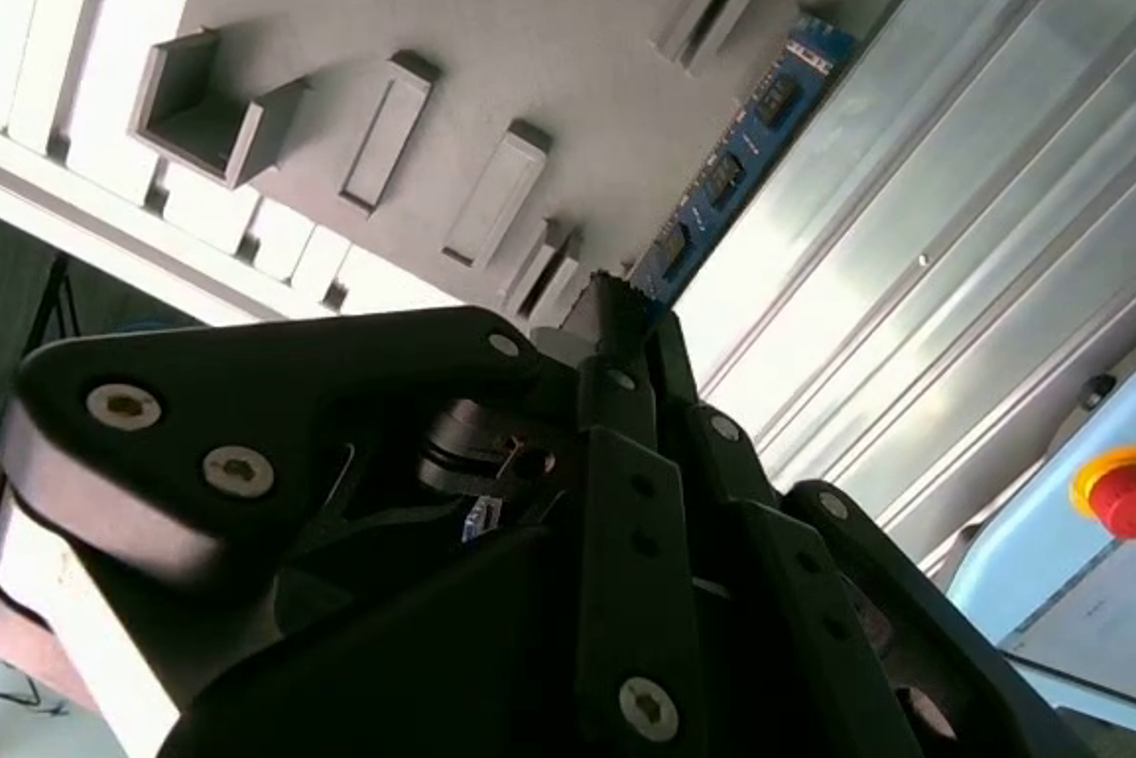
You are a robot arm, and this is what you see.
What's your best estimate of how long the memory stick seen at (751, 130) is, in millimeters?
59 mm

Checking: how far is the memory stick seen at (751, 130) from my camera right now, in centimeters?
15.0 cm

